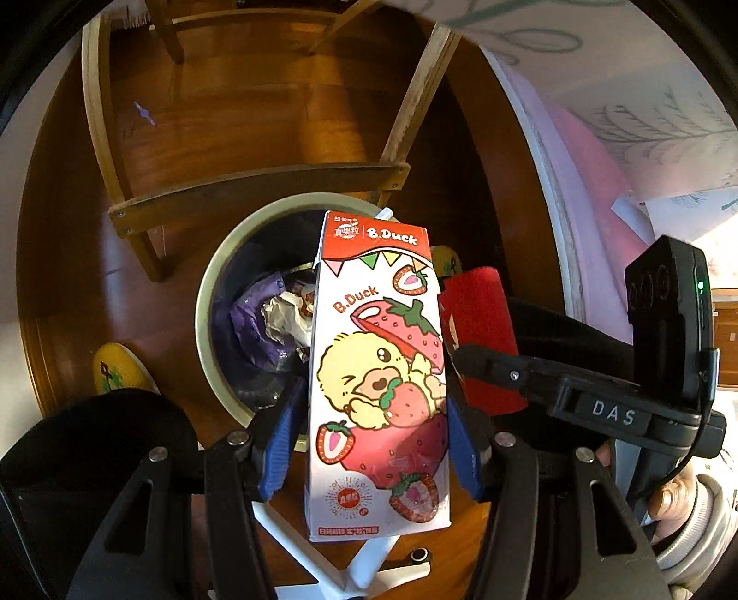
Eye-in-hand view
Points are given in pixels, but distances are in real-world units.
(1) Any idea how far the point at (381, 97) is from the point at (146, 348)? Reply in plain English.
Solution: Taking depth into account, the point at (381, 97) and the point at (146, 348) are 29.0 in apart.
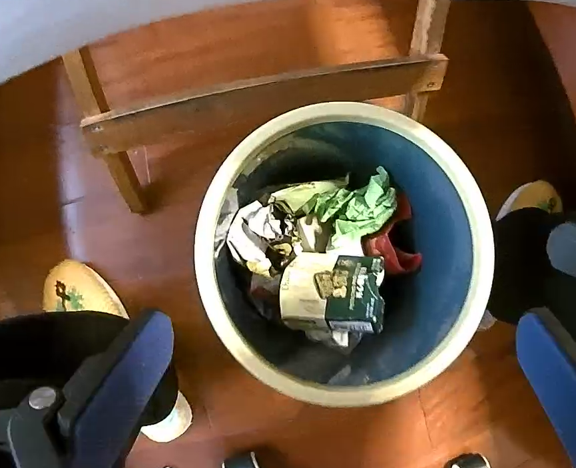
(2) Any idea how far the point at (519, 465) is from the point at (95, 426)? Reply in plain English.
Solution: Taking depth into account, the point at (519, 465) and the point at (95, 426) are 28.9 in apart.
